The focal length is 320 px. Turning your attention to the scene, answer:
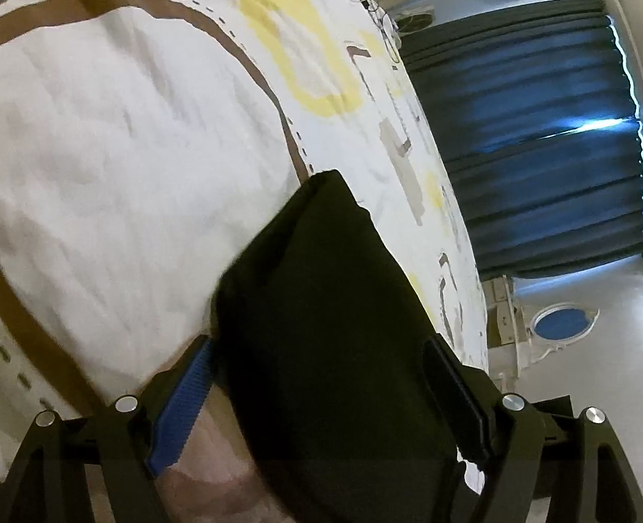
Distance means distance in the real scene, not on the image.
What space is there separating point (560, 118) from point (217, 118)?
339.8 cm

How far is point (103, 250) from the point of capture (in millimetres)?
86

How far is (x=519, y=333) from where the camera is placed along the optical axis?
2.646 metres

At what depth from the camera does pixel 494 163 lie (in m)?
2.700

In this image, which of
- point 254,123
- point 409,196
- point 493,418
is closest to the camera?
point 493,418

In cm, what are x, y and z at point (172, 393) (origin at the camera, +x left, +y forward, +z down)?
(4.1, 7.6, 3.7)

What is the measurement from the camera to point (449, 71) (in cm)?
240.1

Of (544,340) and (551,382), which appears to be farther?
(544,340)

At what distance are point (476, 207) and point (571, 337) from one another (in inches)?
67.31

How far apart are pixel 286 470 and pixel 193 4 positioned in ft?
0.845

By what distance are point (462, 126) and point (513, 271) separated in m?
1.743

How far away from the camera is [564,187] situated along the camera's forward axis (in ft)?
8.242

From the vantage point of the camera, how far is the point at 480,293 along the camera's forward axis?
1685 mm

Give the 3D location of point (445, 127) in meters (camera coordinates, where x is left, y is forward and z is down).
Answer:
(-1.192, 2.704, -1.275)

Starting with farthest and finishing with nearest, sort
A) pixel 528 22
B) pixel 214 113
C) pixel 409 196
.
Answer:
pixel 528 22, pixel 409 196, pixel 214 113

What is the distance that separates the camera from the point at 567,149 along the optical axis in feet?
7.601

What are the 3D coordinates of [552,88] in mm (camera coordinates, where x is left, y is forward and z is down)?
(-2199, 2093, -1621)

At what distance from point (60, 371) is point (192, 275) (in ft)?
0.207

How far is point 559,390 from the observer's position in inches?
79.49

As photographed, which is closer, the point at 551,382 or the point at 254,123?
the point at 254,123

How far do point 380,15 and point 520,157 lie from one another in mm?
2275

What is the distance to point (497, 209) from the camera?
2.922 meters

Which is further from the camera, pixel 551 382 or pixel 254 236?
pixel 551 382
